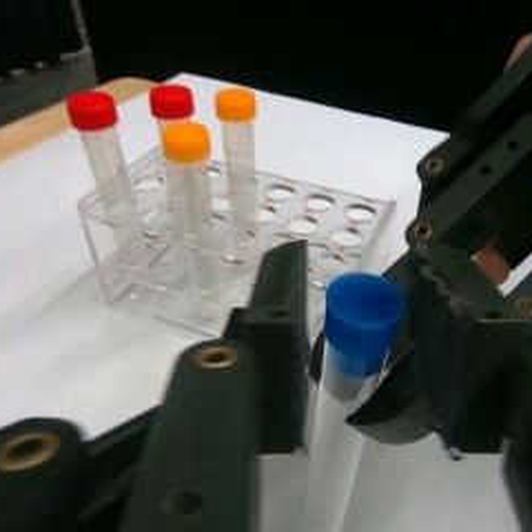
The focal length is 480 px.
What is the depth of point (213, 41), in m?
1.270
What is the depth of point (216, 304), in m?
0.273
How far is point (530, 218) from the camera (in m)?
0.150
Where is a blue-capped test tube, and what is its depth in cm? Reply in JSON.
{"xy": [364, 295], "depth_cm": 10.4}
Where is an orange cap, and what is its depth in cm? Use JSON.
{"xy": [185, 138], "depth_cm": 21.0}
